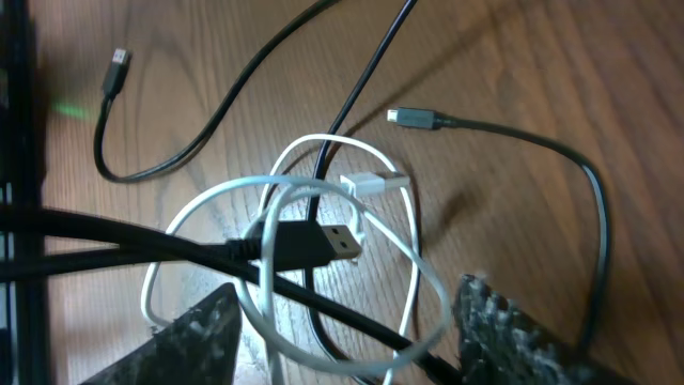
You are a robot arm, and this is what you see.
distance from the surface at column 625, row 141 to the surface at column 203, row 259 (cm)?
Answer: 18.9 centimeters
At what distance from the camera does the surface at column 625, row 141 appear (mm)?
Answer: 161 millimeters
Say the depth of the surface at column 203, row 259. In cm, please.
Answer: 7.9 centimeters
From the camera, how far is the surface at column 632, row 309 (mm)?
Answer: 151 millimeters
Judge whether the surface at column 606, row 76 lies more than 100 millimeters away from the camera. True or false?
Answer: True
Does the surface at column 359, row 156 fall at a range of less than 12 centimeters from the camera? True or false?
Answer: False
